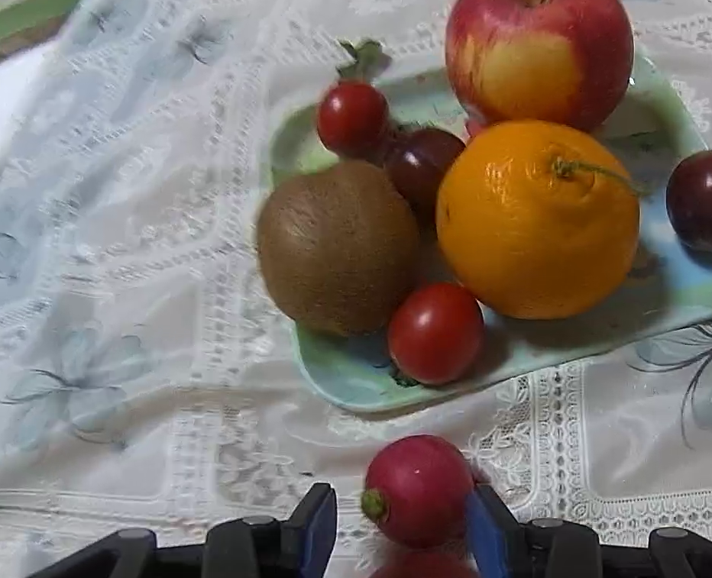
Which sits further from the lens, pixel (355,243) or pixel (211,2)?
pixel (211,2)
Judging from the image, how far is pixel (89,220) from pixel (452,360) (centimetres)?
21.7 centimeters
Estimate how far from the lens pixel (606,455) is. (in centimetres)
17.3 centimeters
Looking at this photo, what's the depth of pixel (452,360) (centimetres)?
18.6 centimeters
